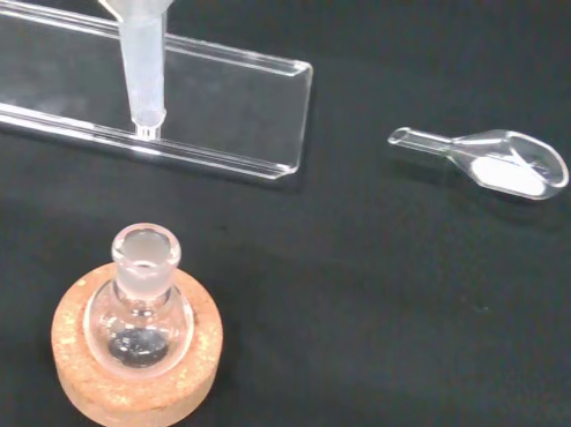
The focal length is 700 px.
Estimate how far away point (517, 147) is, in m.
0.420
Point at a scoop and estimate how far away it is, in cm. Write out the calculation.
Position in the image: (490, 162)
Edge pixels: (473, 180), (485, 132)
Apparent size = √((485 − 473)² + (180 − 132)²) = 49 px
Actual size ≈ 2.9 cm
Depth = focal length × actual size ÷ apparent size = 700 × 2.9 ÷ 49 = 41.4 cm
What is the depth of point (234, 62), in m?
0.456
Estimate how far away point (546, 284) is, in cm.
39.4
